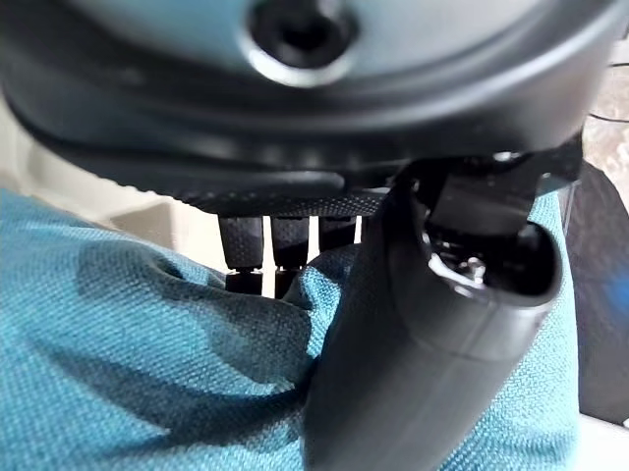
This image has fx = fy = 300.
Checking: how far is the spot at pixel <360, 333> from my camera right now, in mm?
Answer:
Approximately 76 millimetres.
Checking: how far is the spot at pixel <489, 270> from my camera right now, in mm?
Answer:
Approximately 64 millimetres.
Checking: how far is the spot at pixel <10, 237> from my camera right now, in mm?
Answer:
Approximately 93 millimetres.
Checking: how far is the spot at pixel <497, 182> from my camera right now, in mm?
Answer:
Approximately 65 millimetres.
